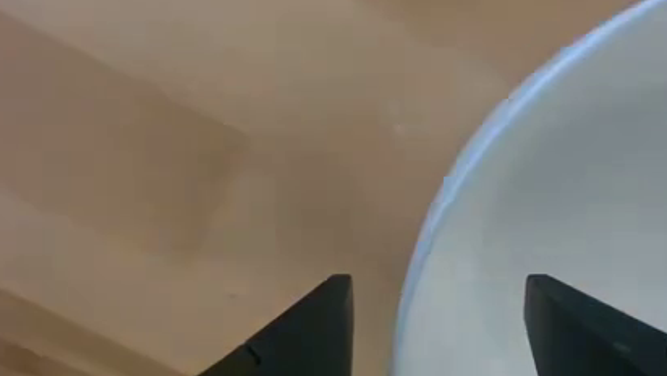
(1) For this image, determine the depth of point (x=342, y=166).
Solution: Maybe 0.144 metres.
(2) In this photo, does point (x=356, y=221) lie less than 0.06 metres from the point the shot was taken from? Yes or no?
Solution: No.
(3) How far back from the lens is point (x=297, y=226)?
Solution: It's roughly 0.149 metres from the lens.
